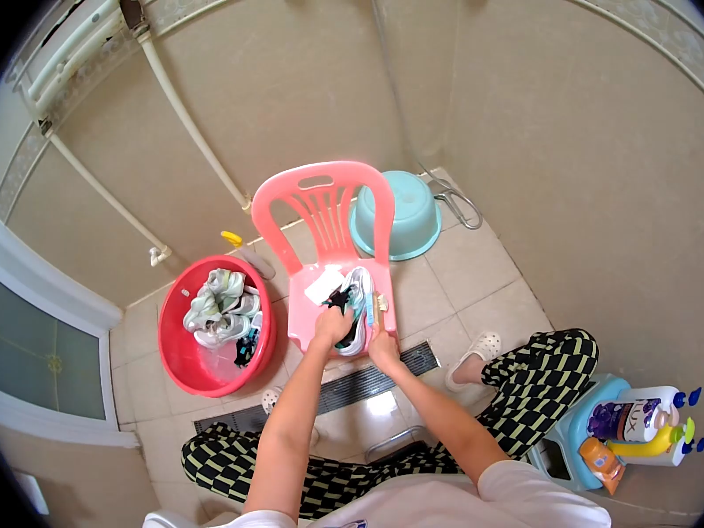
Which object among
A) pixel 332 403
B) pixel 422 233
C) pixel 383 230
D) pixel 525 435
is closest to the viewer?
pixel 525 435

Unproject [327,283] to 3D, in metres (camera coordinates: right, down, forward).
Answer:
(-0.065, 0.053, 0.723)

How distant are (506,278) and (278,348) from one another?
90.6 centimetres

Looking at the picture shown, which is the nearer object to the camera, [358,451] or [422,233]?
[358,451]

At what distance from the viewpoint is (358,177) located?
20.51 inches

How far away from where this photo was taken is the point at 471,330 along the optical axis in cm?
86.1

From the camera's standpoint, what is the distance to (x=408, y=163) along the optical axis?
1100 millimetres

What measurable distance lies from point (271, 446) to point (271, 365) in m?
0.658

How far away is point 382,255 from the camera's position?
2.266ft

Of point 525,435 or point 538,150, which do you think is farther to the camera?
point 538,150

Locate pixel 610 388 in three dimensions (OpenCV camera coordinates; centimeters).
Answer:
(64.8, 31.9, 39.2)

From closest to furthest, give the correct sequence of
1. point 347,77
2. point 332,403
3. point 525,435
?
point 525,435 → point 347,77 → point 332,403

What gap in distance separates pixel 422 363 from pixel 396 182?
64.6 cm

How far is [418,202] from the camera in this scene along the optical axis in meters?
0.914

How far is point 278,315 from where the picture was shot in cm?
98.8

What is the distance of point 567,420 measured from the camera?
0.432 m

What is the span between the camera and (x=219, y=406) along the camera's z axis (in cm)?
86.9

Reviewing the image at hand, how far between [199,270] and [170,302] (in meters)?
0.214

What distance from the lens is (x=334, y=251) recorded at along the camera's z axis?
2.384 feet

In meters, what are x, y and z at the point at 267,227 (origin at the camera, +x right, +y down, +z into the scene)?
(-0.192, -0.083, 0.596)

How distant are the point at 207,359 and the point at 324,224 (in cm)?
77.4

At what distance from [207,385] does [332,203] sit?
2.903 feet

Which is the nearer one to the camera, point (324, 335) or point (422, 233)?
point (324, 335)
